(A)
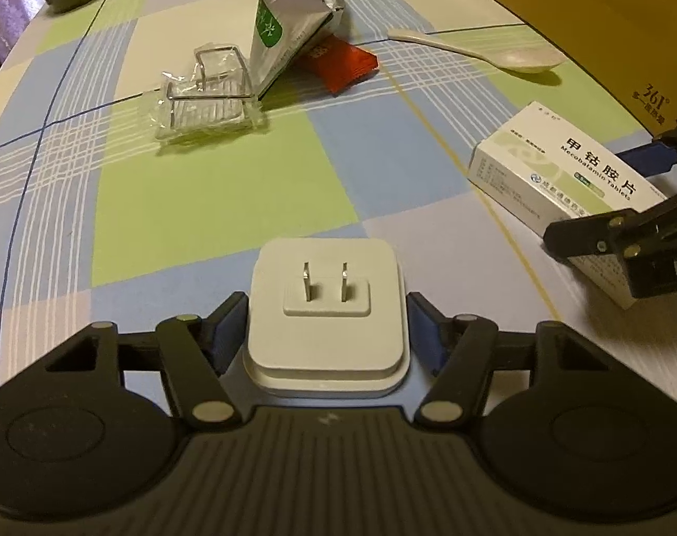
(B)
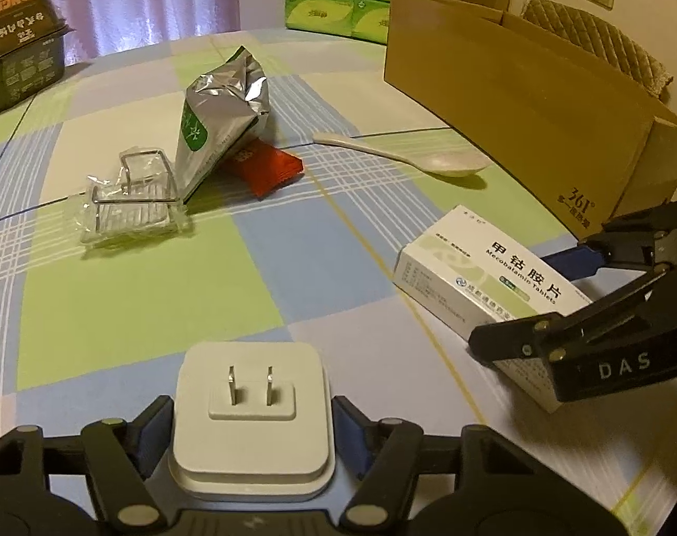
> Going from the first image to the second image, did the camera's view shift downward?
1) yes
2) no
2
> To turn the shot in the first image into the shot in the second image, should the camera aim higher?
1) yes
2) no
1
